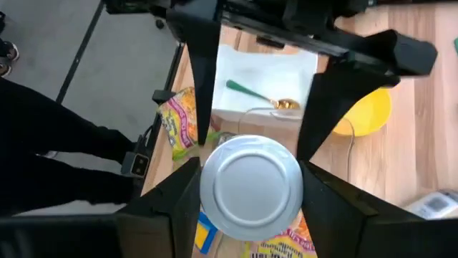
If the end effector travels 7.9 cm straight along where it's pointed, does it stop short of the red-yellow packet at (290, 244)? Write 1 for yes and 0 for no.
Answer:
1
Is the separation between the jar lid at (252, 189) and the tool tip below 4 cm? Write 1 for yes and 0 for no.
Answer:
1
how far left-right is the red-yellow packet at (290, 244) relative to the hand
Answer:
Right: 8.0 cm
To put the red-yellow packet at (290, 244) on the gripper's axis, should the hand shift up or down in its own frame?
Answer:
Down
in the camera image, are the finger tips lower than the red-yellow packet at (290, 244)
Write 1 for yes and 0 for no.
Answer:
0
